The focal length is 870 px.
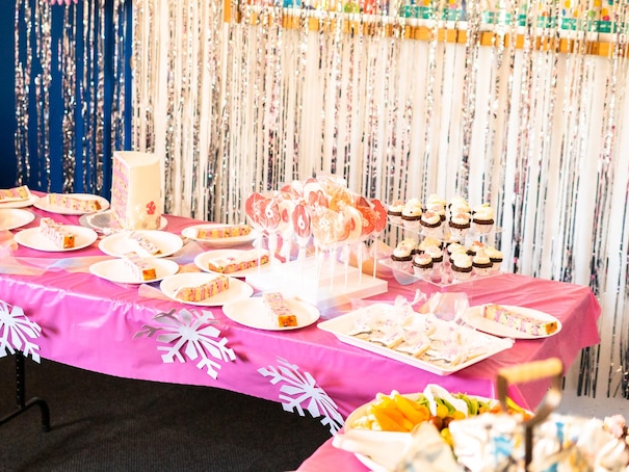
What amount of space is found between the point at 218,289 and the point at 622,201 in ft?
5.40

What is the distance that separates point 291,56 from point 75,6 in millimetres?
1033

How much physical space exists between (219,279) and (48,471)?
0.92 meters

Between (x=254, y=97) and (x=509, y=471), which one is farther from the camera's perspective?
(x=254, y=97)

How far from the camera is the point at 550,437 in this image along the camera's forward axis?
1010 mm

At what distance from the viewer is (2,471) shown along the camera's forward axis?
8.62 feet

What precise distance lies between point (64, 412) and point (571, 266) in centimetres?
191

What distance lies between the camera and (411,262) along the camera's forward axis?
7.49 feet

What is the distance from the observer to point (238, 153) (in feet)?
12.6

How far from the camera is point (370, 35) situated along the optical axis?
11.3 feet

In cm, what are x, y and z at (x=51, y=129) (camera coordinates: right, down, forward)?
(-120, -49, 396)

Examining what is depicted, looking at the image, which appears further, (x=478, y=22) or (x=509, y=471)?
(x=478, y=22)

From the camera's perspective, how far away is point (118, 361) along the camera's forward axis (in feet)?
6.95

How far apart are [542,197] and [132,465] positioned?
5.69 ft

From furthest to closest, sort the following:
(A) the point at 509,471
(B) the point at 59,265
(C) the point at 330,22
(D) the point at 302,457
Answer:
(C) the point at 330,22, (D) the point at 302,457, (B) the point at 59,265, (A) the point at 509,471

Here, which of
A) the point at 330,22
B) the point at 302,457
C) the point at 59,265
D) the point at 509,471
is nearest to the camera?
the point at 509,471

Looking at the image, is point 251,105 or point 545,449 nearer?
point 545,449

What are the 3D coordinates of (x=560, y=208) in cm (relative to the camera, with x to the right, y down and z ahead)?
(91, -10, 322)

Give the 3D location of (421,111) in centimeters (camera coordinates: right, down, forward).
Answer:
(42, -49, 340)

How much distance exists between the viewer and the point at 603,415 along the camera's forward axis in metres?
3.25

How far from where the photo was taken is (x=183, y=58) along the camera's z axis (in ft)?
12.6

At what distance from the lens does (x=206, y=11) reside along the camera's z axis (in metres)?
3.76

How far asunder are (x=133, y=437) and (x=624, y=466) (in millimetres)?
2077
